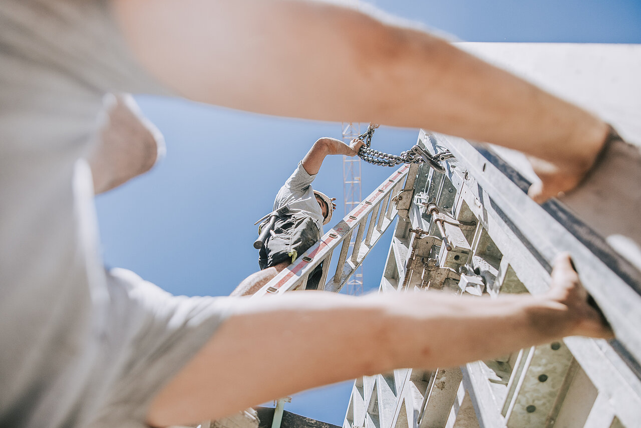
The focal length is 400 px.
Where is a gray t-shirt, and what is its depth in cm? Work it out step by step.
Location: (300, 196)
Edges: (290, 176), (321, 235)
Span in pixels = sqrt((321 - 290)**2 + (235 - 176)**2) = 67 px
Actual span ~ 43.3 cm
Depth = focal length * actual span / span in pixels = 400 * 43.3 / 67 = 258.5 cm
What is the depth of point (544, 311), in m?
0.885
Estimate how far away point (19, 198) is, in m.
0.692
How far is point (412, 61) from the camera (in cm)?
75.0
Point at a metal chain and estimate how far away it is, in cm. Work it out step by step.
Location: (401, 158)
Edges: (361, 148), (452, 157)
Span in pixels = sqrt((452 - 361)**2 + (157 - 148)**2) = 91 px
Actual span ~ 54.2 cm
Depth = focal length * actual span / span in pixels = 400 * 54.2 / 91 = 238.2 cm
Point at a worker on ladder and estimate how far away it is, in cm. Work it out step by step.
Location: (296, 217)
Edges: (252, 293), (336, 139)
Span in pixels = sqrt((336 - 252)**2 + (293 - 139)**2) = 175 px
Actual span ~ 104.6 cm
Depth = focal length * actual span / span in pixels = 400 * 104.6 / 175 = 239.1 cm
